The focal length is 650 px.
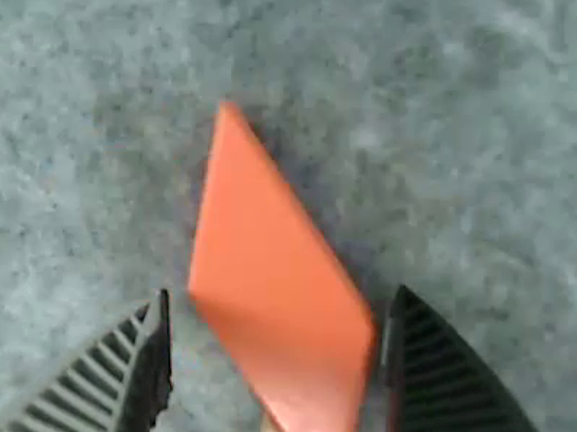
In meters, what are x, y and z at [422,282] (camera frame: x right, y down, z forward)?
(0.025, 0.013, 0.126)

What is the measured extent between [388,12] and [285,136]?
0.028 metres

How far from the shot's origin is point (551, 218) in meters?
0.125

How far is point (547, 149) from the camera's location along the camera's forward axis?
0.404 ft

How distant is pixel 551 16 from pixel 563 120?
0.71 inches

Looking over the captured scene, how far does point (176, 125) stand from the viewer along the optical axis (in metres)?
0.120

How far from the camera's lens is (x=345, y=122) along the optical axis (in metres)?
0.121

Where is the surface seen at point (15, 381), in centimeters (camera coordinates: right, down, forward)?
(-5.5, 3.3, 12.7)

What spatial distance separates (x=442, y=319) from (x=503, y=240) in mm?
22

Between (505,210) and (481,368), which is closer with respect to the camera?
(481,368)

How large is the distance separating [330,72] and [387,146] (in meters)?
0.017

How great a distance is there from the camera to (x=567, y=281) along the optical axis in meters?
0.127

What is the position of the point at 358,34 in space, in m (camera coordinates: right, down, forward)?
(0.012, -0.032, 0.119)

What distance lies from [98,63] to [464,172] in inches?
2.74

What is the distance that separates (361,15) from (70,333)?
0.265 ft

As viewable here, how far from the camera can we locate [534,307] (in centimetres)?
12.8

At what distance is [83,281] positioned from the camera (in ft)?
0.407

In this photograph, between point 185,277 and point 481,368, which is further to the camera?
point 185,277

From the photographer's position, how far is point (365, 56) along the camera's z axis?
0.119 metres

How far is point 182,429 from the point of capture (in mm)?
130
